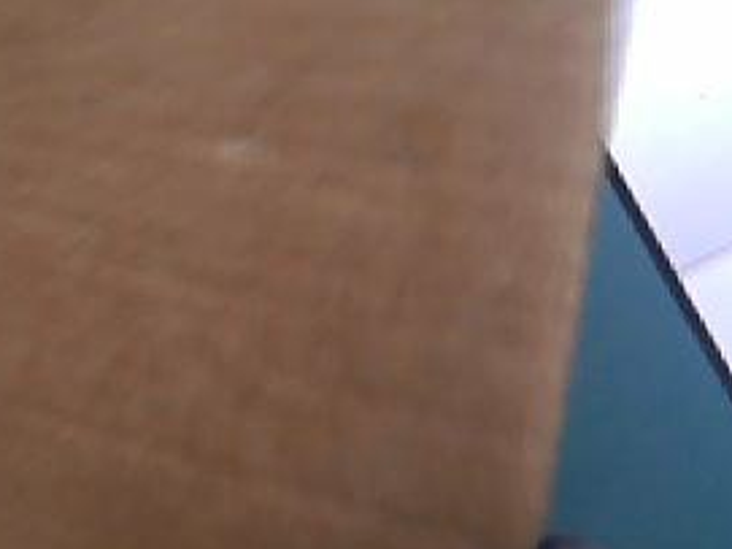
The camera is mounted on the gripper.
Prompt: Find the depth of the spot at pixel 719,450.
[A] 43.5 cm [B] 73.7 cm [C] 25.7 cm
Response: [C] 25.7 cm

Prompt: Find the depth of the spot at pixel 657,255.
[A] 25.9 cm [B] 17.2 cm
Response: [A] 25.9 cm

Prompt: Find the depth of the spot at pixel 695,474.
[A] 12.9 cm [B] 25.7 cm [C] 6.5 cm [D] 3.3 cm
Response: [B] 25.7 cm

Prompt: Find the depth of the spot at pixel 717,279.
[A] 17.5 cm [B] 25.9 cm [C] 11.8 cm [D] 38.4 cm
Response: [B] 25.9 cm

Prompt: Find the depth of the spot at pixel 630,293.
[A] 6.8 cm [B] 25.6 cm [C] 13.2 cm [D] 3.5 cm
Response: [B] 25.6 cm

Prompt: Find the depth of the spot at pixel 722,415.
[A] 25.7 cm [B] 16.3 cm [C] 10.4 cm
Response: [A] 25.7 cm

